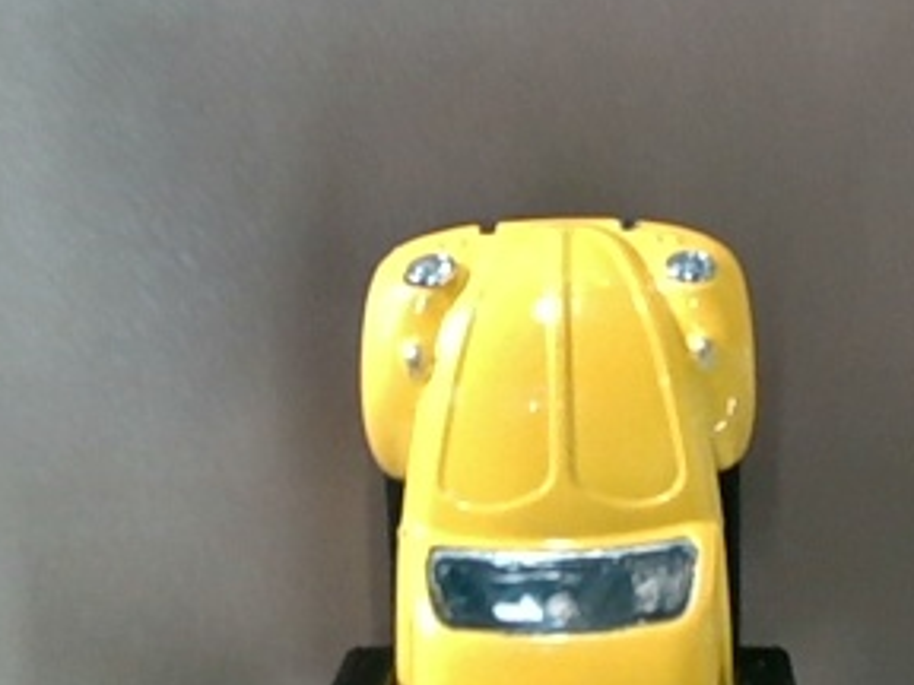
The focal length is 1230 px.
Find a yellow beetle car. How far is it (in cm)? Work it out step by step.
Position in the image: (556, 363)
Endpoints: (398, 607), (731, 607)
Apparent size = 731 − 398 = 333 px
Physical size ≈ 3.7 cm
Depth = focal length × physical size / apparent size = 1230 × 3.7 / 333 = 13.7 cm
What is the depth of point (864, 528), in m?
0.176
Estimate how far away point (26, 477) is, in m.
0.153
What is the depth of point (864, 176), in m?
0.173
